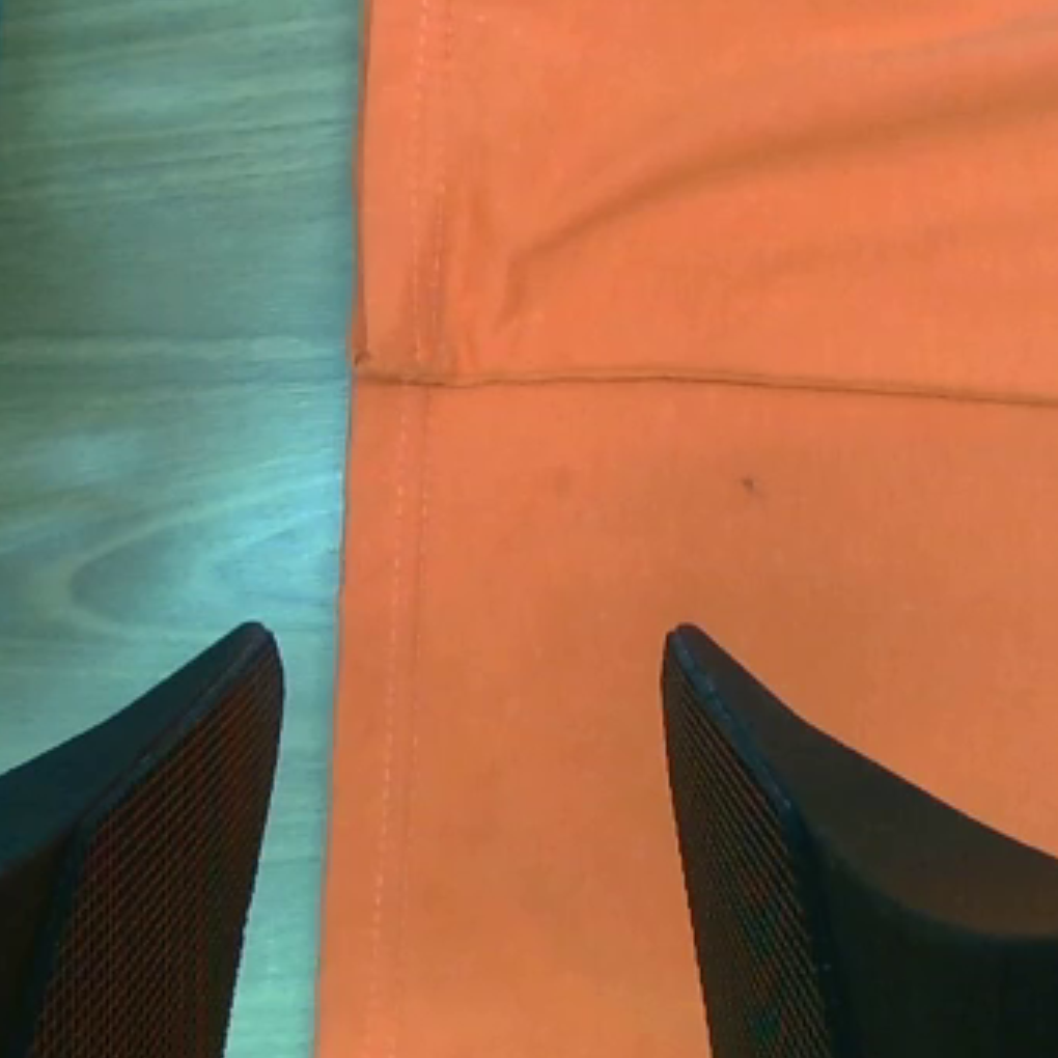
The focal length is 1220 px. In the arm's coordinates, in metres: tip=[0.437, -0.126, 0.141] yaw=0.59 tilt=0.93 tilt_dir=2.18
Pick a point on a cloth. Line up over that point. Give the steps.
Cloth: pixel (987, 331)
Going straight down, the gripper lands at: (499, 617)
Error right in the picture ≈ 0.107 m
Error up in the picture ≈ 0.062 m
Picture right, in the arm's axes = (cos(yaw), sin(yaw)) = (cos(0.59), sin(0.59)) = (0.831, 0.556)
Picture up, in the arm's axes = (-sin(yaw), cos(yaw)) = (-0.556, 0.831)
Move = error right × picture right + error up × picture up = 0.107 × (0.831, 0.556) + 0.062 × (-0.556, 0.831) = (0.054, 0.111) m
Goal = tip + move = (0.437, -0.126) + (0.054, 0.111) = (0.491, -0.015) m
Distance to move = √(0.054² + 0.111²) = 0.123 m
Lined up before the move (within 0.02 m)? 0.123 ≥ 0.02, so no
